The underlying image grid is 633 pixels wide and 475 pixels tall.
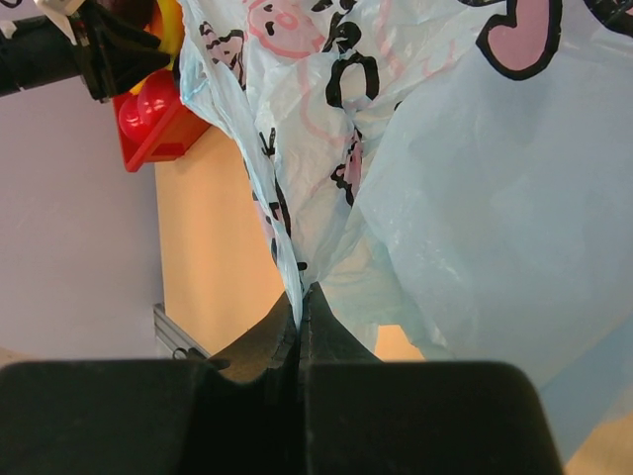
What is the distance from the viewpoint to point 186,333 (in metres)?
0.696

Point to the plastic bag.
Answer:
(465, 228)

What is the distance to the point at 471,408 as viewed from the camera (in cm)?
3.1

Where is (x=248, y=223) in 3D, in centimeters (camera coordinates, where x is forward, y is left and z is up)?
(47.7, 8.5, 2.1)

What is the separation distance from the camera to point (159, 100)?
0.487m

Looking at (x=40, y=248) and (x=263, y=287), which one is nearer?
(x=263, y=287)

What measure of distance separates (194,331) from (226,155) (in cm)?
32.7

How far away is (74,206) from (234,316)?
1.278 ft

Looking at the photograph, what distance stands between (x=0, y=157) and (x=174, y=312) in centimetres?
37.3

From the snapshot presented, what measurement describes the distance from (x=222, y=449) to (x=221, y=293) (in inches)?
21.29

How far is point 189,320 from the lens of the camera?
677 millimetres

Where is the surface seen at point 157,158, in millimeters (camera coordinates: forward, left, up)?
(580, 239, 122)

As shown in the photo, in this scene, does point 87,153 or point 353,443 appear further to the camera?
point 87,153

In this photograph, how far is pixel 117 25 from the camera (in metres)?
0.379

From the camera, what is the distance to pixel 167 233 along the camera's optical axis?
2.306 feet

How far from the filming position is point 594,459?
0.728 ft

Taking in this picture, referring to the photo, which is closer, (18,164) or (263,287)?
(263,287)

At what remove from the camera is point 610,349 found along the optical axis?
0.212m
